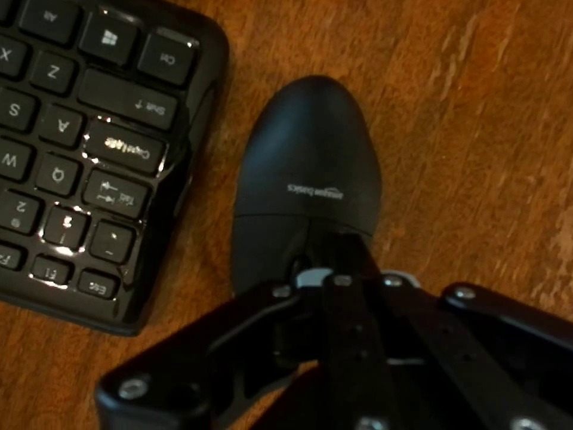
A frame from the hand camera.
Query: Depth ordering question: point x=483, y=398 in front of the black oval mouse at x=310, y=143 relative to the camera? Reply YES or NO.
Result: YES
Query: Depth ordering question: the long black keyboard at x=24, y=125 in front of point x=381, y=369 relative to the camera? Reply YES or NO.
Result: NO
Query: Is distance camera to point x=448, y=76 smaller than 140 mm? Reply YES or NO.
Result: NO
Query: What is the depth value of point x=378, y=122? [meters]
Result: It's 0.204 m away.
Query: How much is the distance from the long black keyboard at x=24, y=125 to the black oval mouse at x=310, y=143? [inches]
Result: My estimate is 4.4 in.
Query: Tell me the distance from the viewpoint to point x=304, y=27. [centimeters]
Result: The depth is 19.6 cm.
